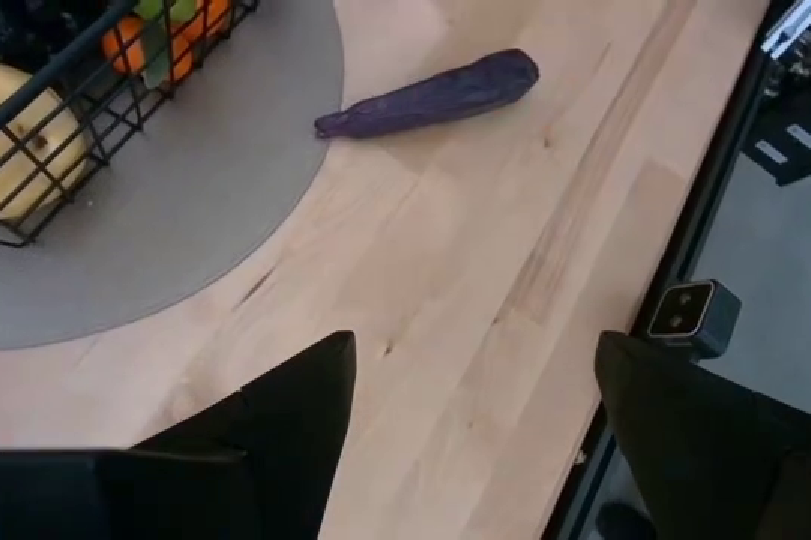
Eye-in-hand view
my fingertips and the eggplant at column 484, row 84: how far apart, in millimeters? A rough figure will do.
270 mm
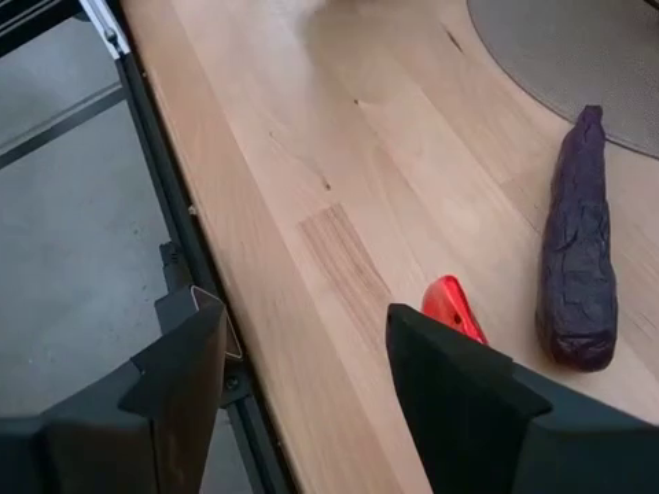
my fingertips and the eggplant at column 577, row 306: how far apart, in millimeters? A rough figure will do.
181 mm
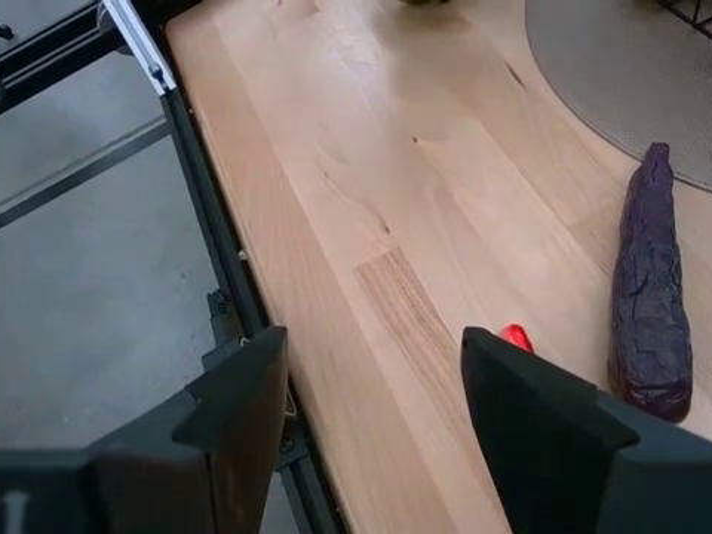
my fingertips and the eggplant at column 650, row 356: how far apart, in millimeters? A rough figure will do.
180 mm
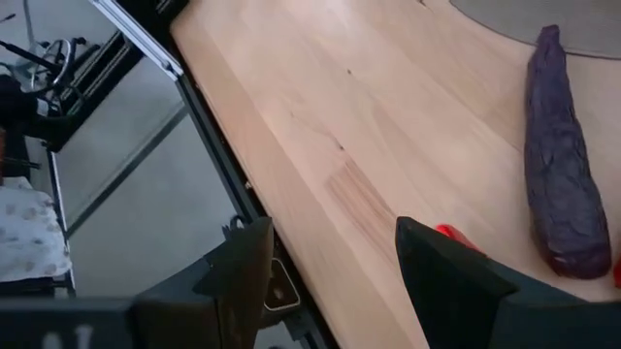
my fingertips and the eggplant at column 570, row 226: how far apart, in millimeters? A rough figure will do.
145 mm
